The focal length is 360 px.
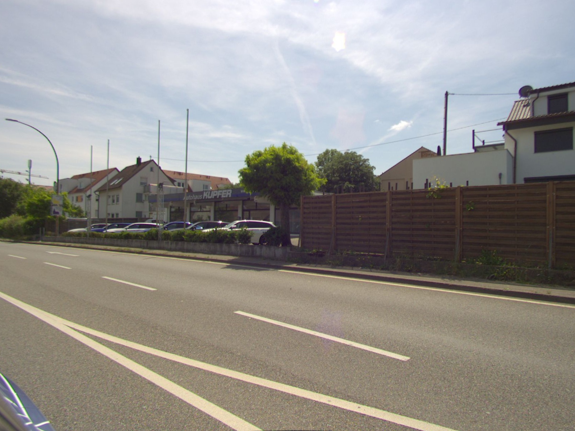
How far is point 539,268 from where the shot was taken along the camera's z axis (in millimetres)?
7452

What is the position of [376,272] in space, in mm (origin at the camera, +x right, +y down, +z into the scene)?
(2308, 1447, 9271)

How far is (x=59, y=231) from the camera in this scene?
35.4 meters

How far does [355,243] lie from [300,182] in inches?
145

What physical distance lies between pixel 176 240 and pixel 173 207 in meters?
19.9

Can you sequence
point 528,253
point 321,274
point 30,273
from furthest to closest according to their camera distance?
1. point 30,273
2. point 321,274
3. point 528,253

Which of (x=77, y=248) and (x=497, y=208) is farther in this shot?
(x=77, y=248)

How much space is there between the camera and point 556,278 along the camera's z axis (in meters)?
7.17

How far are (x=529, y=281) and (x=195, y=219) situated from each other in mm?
39844

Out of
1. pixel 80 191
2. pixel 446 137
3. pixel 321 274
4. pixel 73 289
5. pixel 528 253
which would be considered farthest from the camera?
pixel 80 191

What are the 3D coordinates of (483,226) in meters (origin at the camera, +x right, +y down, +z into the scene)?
(4.67, 0.26, 8.39)

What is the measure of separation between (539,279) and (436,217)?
2576 millimetres

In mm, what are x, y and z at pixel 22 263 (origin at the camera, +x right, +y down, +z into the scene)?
(-10588, 1849, 14668)

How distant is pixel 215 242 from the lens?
15.8 meters

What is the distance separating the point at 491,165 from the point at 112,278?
18.2 m

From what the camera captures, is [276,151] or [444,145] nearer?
[276,151]

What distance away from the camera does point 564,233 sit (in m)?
7.34

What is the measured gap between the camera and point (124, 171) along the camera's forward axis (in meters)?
65.4

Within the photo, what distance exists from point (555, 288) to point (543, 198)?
1.99 metres

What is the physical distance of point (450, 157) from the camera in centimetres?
1989

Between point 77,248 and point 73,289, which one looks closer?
point 73,289

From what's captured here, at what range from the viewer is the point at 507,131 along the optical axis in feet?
65.6

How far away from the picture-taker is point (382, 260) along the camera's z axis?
9.81m
